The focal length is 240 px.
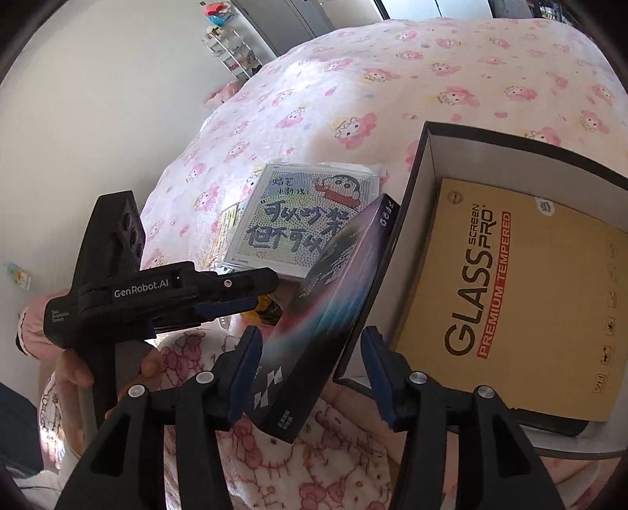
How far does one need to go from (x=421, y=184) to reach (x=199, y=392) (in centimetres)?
21.1

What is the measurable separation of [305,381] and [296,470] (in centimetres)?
9.3

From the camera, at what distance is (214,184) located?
1.659 feet

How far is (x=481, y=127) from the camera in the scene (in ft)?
0.835

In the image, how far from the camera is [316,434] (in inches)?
6.59

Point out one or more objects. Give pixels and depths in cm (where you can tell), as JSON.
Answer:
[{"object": "black open container box", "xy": [423, 165], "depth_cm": 18.2}, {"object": "tan Glass Pro package", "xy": [518, 297]}]

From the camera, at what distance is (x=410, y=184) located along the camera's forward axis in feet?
0.556

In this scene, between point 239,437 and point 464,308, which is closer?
point 239,437

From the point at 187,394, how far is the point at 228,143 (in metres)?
0.698

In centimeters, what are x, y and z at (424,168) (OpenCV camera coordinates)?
(10.2, -8.9, 18.6)

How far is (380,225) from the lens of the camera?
17.0cm

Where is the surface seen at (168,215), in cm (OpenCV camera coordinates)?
(-37.6, -13.9, 55.2)

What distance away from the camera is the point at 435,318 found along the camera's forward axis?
7.52 inches

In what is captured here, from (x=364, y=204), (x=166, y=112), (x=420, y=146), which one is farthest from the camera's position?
(x=166, y=112)

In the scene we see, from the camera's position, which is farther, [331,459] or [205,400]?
[331,459]

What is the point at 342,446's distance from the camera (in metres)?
0.164

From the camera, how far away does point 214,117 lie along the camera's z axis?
826 mm

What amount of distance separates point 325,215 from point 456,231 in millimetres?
151
